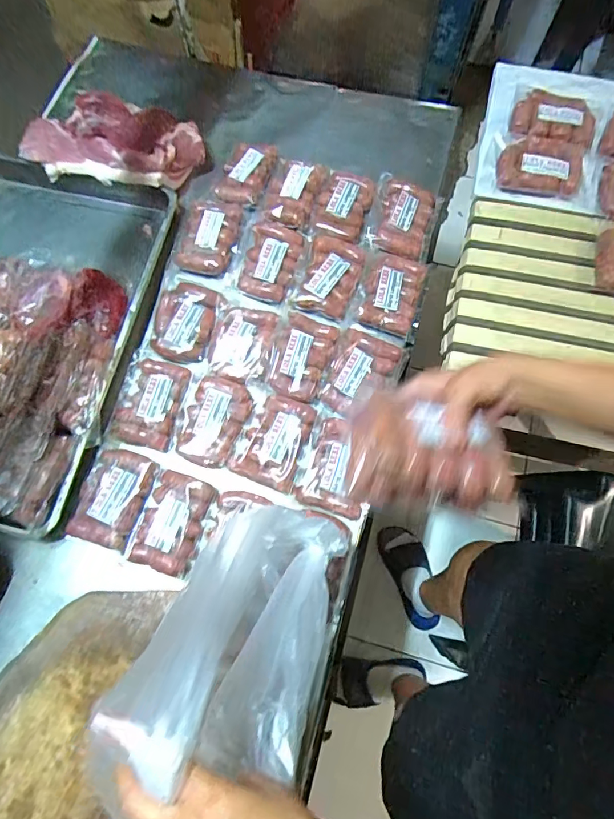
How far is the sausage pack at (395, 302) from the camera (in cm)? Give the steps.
Edge pixels: (402, 257), (378, 330)
Real size ≈ 12.1 cm
Size in pixels = √((402 − 378)² + (330 − 257)²) = 77 px
Focal length ≈ 450 px
Distance from the camera = focal length × real size ÷ size in pixels = 450 × 12.1 ÷ 77 = 70.7 cm
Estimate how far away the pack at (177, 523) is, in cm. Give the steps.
Edge pixels: (191, 477), (154, 570)
Real size ≈ 13.7 cm
Size in pixels = √((191 − 154)² + (570 − 477)²) = 100 px
Distance from the camera = focal length × real size ÷ size in pixels = 450 × 13.7 ÷ 100 = 61.6 cm
